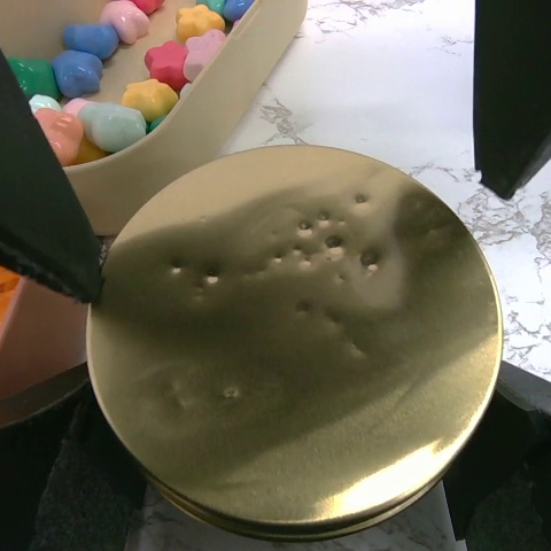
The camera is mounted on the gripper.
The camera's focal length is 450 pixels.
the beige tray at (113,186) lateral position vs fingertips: 6.0 centimetres left
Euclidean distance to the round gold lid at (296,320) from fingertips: 6.5 centimetres
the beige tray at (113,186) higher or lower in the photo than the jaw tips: higher
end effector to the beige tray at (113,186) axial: 3.5 centimetres
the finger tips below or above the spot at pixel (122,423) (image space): above
